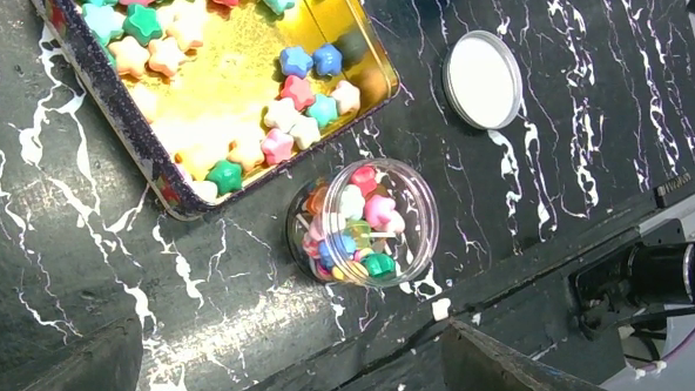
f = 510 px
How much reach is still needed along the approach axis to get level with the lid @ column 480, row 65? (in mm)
about 342 mm
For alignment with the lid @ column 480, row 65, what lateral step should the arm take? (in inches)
right by 6.5 in
